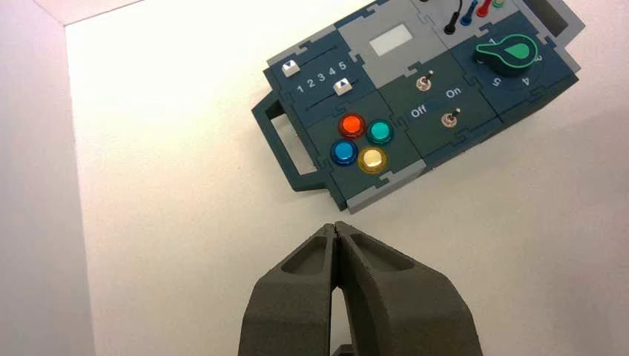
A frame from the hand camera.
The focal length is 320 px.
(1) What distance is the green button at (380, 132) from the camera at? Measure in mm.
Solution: 362 mm.
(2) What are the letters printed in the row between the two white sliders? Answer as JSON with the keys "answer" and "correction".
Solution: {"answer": "1 2 3 4 5", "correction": "The row between the white sliders shows numbers, not letters."}
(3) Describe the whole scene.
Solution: A control panel with a handle, made of dark and grey sections, lies on a pale surface. It has coloured buttons, sliders, toggle switches, a dial and some plugs or leads along its far edge. The dark fingers of a gripper reach in from the bottom of the view.
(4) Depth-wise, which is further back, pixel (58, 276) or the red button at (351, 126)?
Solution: Pixel (58, 276).
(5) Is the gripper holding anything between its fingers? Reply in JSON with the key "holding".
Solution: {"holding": false}
